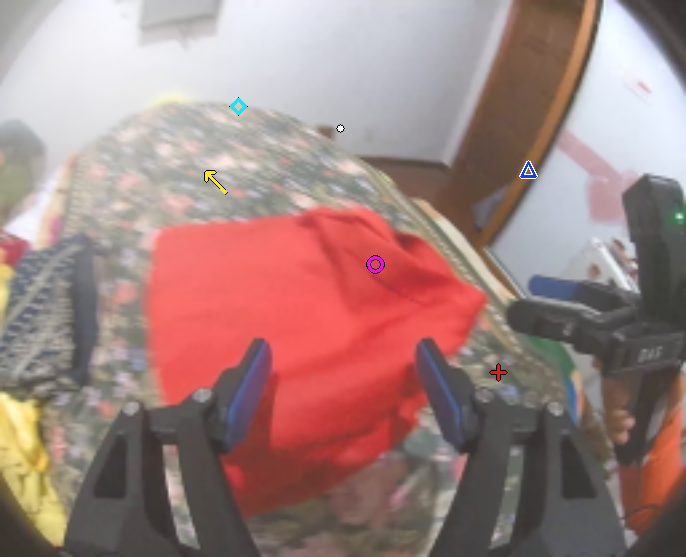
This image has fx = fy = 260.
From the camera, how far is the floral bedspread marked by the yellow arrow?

The camera is 37.2 centimeters from the floral bedspread marked by the yellow arrow.

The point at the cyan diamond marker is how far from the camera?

The camera is 60.4 centimeters from the point at the cyan diamond marker.

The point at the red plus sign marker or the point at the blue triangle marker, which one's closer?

Closer: the point at the red plus sign marker

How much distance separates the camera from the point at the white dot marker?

Close to 154.6 centimeters.

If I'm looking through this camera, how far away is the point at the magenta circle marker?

Roughly 21.1 centimeters.

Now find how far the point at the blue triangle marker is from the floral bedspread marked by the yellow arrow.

It comes to 122.9 centimeters.

